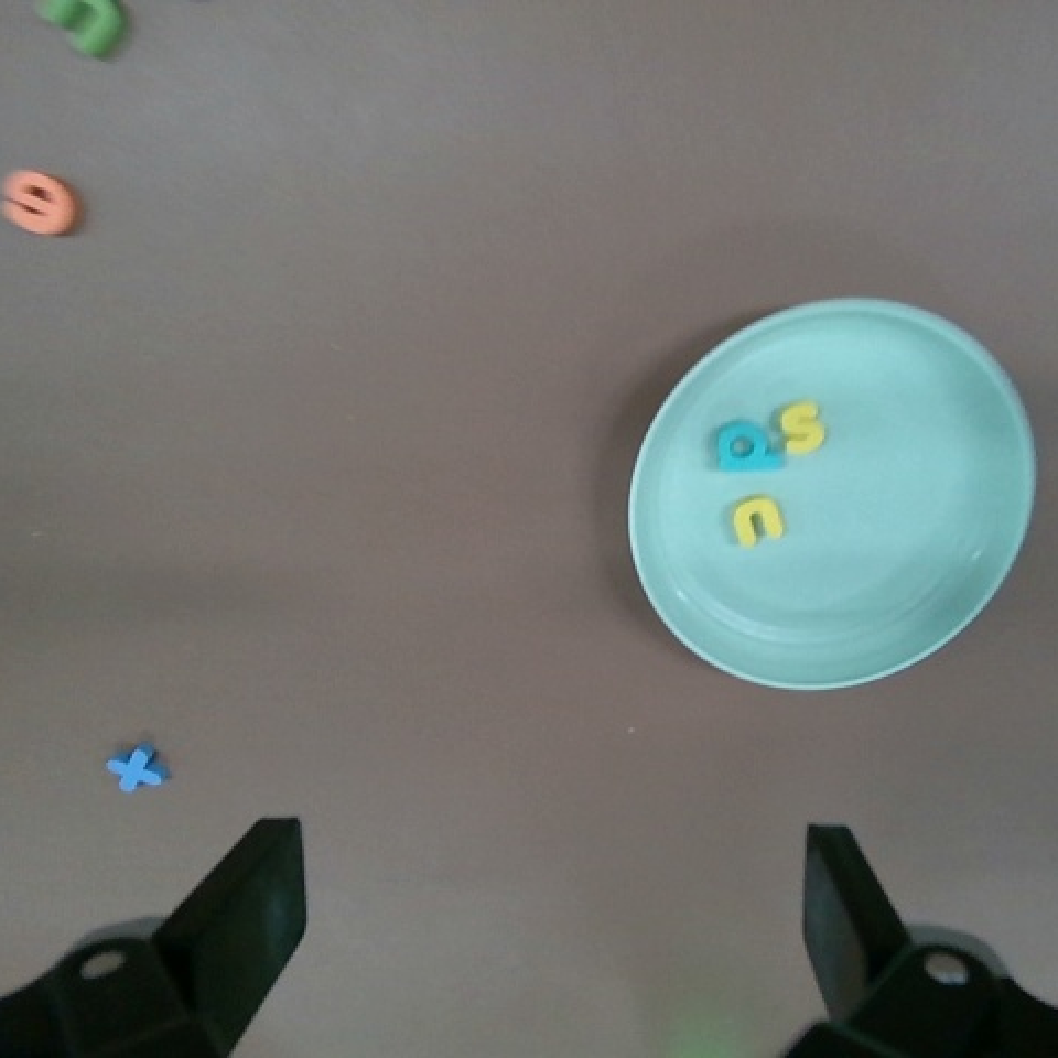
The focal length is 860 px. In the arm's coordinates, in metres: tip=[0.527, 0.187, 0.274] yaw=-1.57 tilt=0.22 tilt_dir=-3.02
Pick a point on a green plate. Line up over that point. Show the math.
Green plate: pixel (946, 596)
Where the gripper would land: (575, 469)
Error right in the image ≈ 0.192 m
Error up in the image ≈ -0.067 m
Image right, in the arm's axes = (cos(yaw), sin(yaw)) = (cos(-1.57), sin(-1.57)) = (0.001, -1.000)
Image up, in the arm's axes = (-sin(yaw), cos(yaw)) = (1.000, 0.001)
Move = error right × image right + error up × image up = 0.192 × (0.001, -1.000) + (-0.067) × (1.000, 0.001) = (-0.067, -0.192) m
Target = tip + move = (0.527, 0.187) + (-0.067, -0.192) = (0.460, -0.005) m
Distance to move = √((-0.067)² + (-0.192)²) = 0.203 m
Lined up already (within 0.02 m)? 0.203 ≥ 0.02, so no
